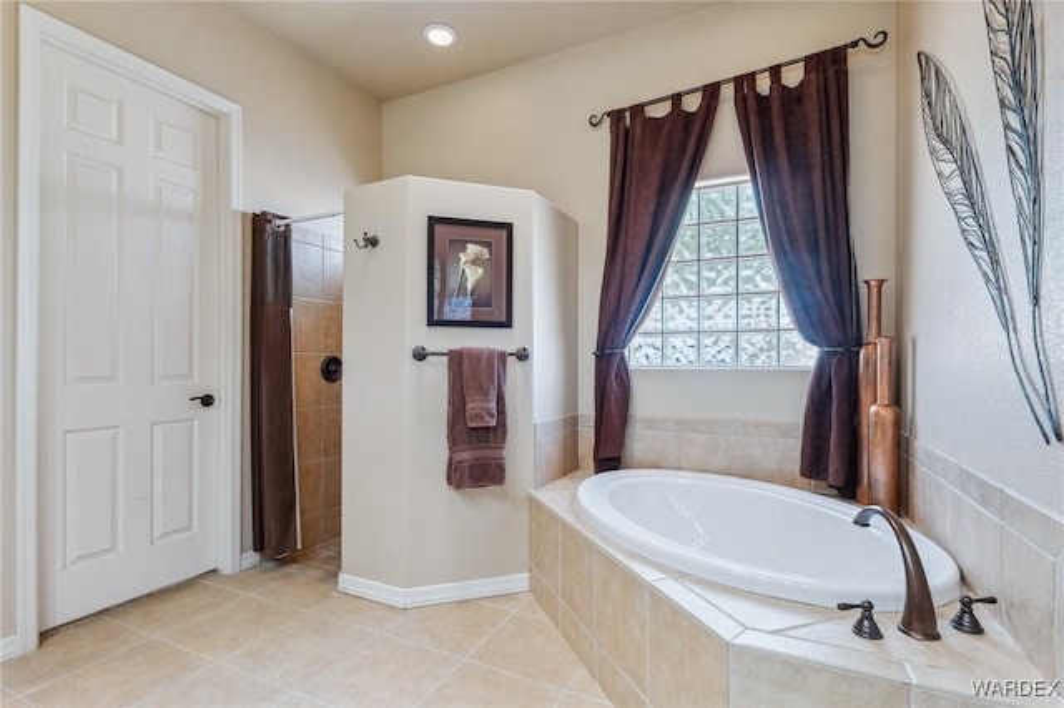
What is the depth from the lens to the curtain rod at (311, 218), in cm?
241.2
